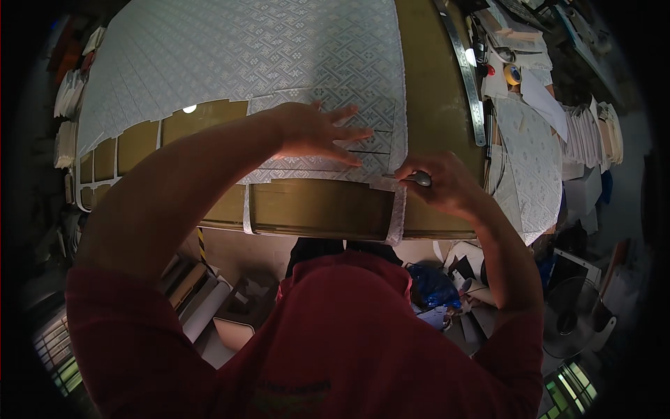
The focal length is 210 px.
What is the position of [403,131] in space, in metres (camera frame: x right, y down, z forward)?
(0.128, -0.129, 0.349)

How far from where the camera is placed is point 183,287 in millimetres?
1196

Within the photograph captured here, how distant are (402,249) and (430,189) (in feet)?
3.809

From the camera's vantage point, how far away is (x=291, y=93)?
35.5 cm

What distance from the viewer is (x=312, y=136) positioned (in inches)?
11.14

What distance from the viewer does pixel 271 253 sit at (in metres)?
1.446

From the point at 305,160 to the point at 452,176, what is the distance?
245mm

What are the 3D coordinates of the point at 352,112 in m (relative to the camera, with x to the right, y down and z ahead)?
(0.036, -0.157, 0.342)

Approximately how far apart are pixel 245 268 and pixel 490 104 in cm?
167.0

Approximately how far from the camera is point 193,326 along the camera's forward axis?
1.012m

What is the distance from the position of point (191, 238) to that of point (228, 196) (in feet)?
4.687

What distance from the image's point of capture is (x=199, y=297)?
4.115 ft

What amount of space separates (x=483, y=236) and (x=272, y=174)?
14.33 inches

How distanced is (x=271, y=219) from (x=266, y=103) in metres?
0.223

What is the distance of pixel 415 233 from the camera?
1.254 ft

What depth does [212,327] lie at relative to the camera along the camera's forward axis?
1116mm

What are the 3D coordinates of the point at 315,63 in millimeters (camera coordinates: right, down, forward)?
(-30, -268, 343)

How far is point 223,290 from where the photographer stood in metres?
1.389
